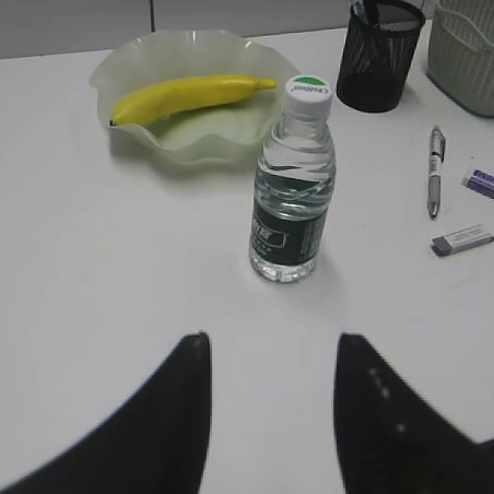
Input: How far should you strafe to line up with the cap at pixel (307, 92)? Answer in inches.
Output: 1 to the right
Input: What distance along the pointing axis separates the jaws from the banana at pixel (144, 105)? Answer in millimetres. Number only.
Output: 425
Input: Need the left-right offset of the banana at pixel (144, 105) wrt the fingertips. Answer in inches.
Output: 5 to the left
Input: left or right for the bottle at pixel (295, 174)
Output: right
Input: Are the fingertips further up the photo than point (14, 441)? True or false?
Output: true
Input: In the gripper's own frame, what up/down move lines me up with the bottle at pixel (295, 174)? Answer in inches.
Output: 1 down
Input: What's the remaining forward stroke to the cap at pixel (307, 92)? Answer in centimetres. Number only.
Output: 24
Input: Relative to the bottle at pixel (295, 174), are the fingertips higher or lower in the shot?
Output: lower
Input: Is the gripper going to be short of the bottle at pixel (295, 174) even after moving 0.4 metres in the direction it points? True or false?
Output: false
